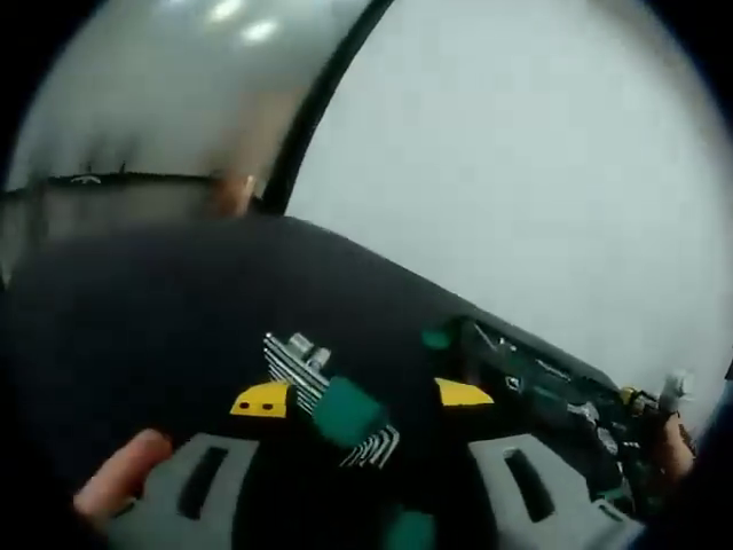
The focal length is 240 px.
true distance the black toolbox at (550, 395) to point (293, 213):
26.7 inches
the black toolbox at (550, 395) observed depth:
7.8 inches
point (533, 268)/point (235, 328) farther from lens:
Point (533, 268)
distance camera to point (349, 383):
6.9 inches
